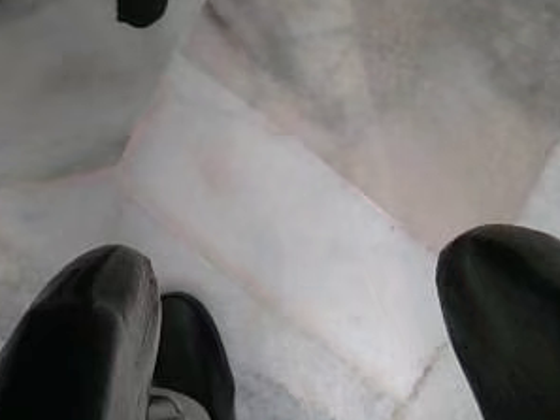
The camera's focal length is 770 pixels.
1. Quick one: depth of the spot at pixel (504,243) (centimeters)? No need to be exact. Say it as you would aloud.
Ten centimetres
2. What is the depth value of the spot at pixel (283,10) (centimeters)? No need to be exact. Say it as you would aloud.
Sixty-three centimetres
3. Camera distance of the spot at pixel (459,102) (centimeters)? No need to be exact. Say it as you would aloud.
Sixty-four centimetres
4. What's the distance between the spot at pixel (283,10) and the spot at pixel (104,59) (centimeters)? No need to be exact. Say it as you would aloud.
Fifteen centimetres
